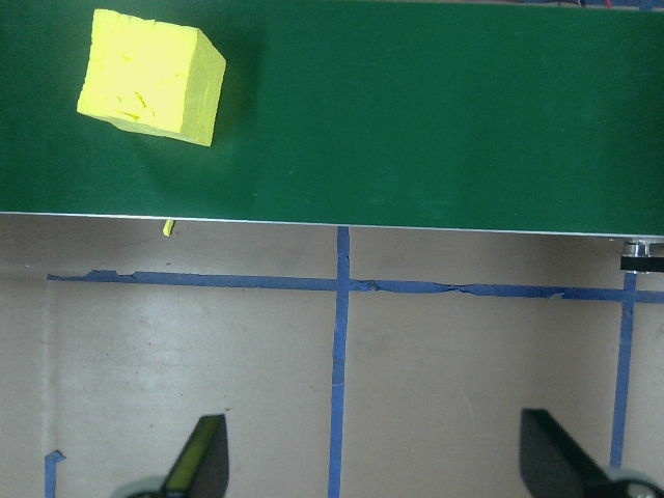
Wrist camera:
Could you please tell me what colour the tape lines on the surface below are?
The tape is blue.
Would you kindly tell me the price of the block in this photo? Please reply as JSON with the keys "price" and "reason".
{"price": null, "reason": "The price of the block can't be determined from the photo."}
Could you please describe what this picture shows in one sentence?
A yellow block rests on a green raised surface above a pale surface marked with blue tape lines, with two dark gripper fingers visible at the bottom edge.
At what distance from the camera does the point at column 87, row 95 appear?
Around 11 inches
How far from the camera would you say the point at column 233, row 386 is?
Around 16 inches
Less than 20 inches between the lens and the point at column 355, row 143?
Yes
